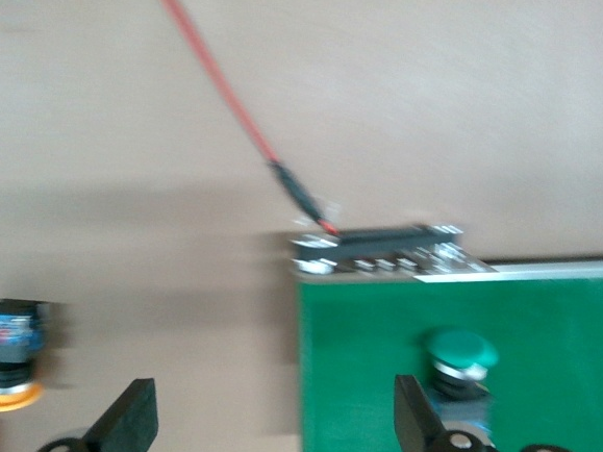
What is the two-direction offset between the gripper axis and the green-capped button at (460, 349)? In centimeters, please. Move 11.8 centimeters to the right and 2.7 centimeters down.
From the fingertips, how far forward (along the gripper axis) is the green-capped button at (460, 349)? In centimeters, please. Approx. 10.9 centimeters.
